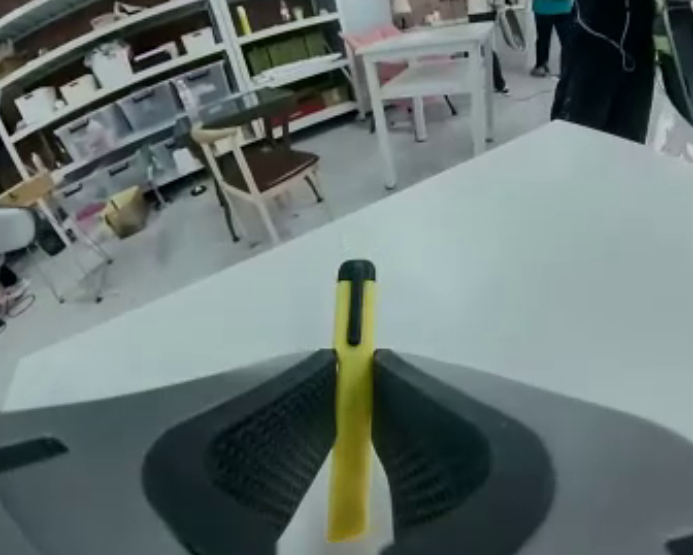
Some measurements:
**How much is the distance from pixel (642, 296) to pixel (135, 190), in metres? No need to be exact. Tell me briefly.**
The estimated distance from pixel (135, 190) to pixel (642, 296) is 2.8 m.

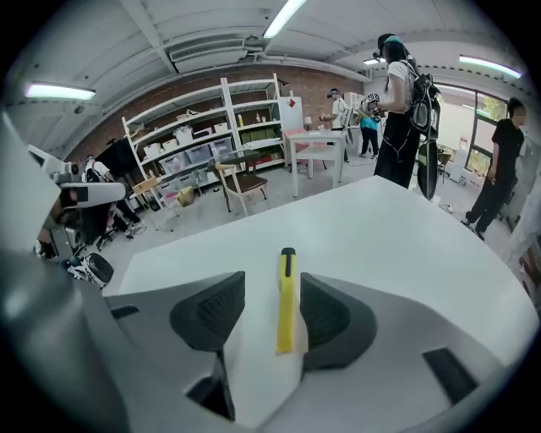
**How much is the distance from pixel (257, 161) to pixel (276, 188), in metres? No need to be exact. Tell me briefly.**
The estimated distance from pixel (276, 188) to pixel (257, 161) is 1.1 m.

